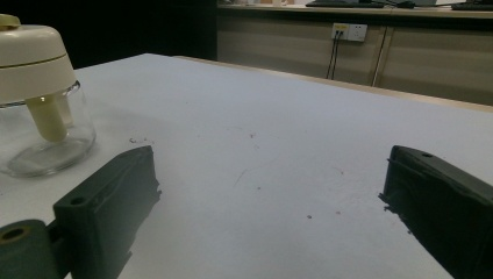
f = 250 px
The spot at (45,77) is eighty millimetres above the table.
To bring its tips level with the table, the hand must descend seventy-eight millimetres.
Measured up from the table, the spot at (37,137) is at thirty-four millimetres.
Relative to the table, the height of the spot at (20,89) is seventy-five millimetres.
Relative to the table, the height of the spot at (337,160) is zero millimetres.
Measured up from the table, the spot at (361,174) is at zero millimetres.
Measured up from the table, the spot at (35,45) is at one hundred five millimetres.
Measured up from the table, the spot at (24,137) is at thirty-seven millimetres.
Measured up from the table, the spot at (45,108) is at fifty-seven millimetres.
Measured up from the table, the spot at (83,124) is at thirty-one millimetres.
